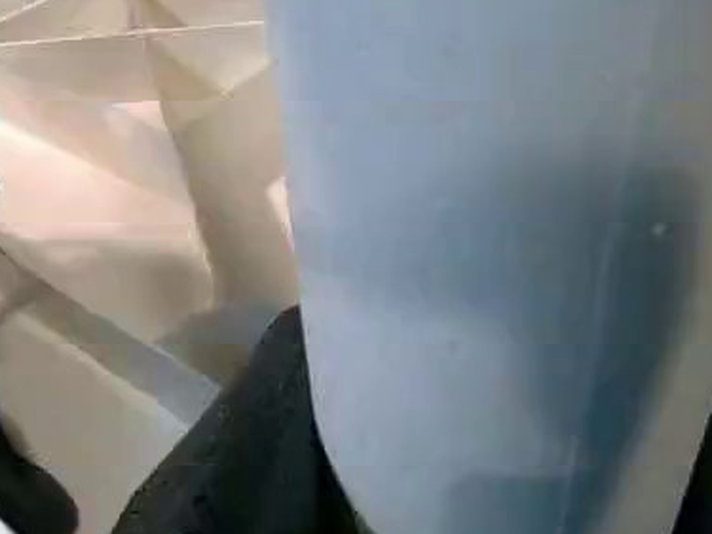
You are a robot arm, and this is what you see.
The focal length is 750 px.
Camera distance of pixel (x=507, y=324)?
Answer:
around 5.3 centimeters
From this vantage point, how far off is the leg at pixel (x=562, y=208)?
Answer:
around 4.8 centimeters
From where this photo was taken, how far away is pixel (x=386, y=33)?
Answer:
around 4.8 centimeters
